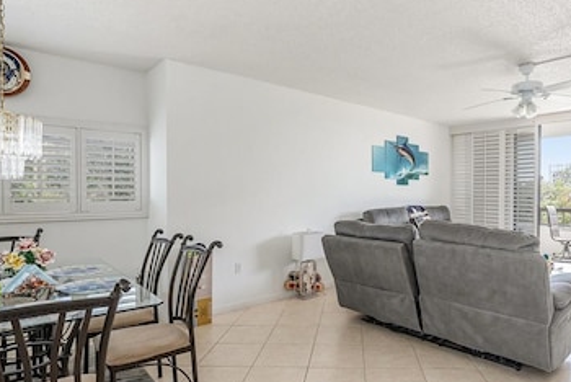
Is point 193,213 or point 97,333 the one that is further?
point 193,213

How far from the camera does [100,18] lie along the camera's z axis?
315 centimetres

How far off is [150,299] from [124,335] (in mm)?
373

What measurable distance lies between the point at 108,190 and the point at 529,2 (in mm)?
4071

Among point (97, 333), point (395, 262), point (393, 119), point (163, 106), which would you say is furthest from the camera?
point (393, 119)

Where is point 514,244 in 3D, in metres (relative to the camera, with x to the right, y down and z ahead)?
(1.59, 0.37, 2.40)

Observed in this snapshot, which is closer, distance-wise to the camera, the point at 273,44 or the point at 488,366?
the point at 488,366

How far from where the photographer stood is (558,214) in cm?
722

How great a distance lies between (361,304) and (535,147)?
177 inches

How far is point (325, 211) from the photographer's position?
5.15 metres

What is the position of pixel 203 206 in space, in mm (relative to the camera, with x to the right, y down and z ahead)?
(-781, 172, 4136)

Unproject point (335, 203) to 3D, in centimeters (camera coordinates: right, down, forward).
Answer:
(75, 18, 525)

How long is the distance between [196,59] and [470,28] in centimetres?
251

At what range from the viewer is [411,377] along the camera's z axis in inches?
102

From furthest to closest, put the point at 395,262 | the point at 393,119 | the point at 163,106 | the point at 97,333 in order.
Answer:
the point at 393,119 → the point at 163,106 → the point at 395,262 → the point at 97,333

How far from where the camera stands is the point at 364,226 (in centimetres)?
346

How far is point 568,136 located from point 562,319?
6589 millimetres

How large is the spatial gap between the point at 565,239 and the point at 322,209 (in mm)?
5405

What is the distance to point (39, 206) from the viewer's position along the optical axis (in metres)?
3.98

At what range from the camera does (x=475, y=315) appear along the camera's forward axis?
2.68 m

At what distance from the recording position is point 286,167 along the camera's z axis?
4.76 m

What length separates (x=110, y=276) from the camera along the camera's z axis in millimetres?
2795

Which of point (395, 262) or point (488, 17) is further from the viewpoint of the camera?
point (395, 262)
